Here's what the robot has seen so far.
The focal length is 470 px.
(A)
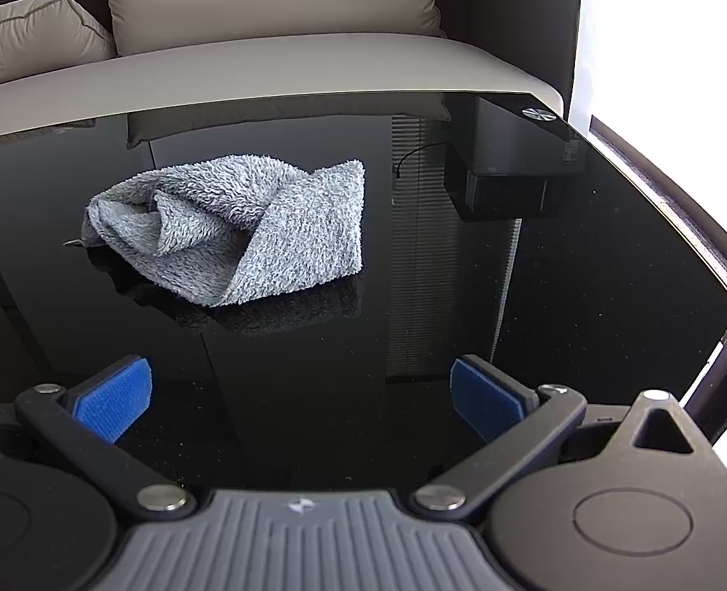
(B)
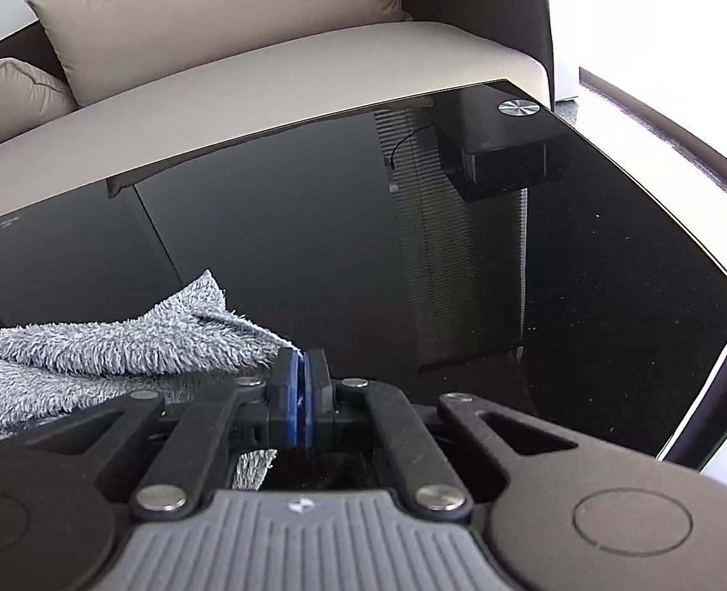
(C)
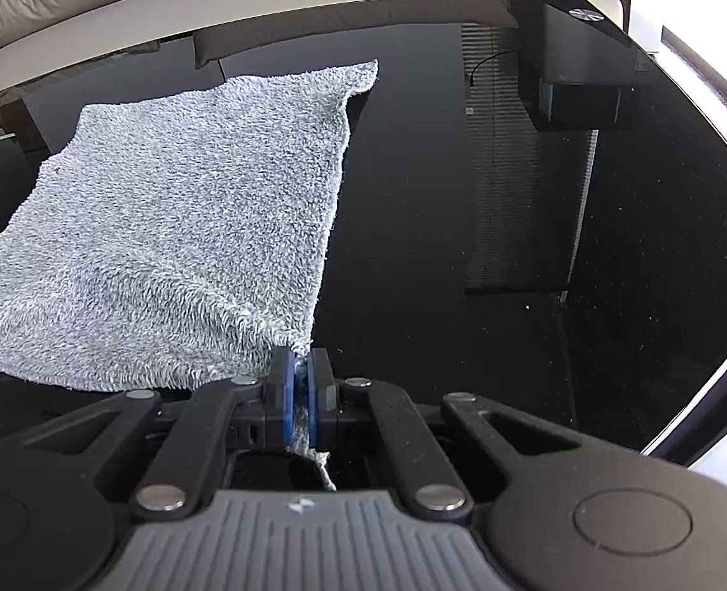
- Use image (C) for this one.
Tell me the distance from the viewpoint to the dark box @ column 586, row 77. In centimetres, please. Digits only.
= 29.5
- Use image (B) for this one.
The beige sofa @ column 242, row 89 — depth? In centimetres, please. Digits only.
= 73.7
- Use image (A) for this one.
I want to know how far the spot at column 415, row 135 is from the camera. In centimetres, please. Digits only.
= 40.8
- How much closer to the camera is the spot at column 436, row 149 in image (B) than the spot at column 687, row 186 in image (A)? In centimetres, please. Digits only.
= 79.8
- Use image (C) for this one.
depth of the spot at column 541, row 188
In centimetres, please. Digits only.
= 22.2
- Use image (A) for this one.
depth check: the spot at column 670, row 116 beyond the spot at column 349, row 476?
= Yes.
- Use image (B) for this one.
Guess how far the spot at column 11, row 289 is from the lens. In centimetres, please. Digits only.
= 32.4
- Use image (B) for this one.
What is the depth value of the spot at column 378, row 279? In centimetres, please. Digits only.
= 25.5
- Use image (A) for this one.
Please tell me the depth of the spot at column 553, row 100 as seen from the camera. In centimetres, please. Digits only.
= 71.4
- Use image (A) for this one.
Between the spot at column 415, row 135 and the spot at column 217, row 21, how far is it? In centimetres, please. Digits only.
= 92.7
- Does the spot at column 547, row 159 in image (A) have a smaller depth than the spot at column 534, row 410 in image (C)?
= No.
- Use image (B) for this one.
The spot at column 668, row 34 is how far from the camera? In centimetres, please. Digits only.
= 91.9
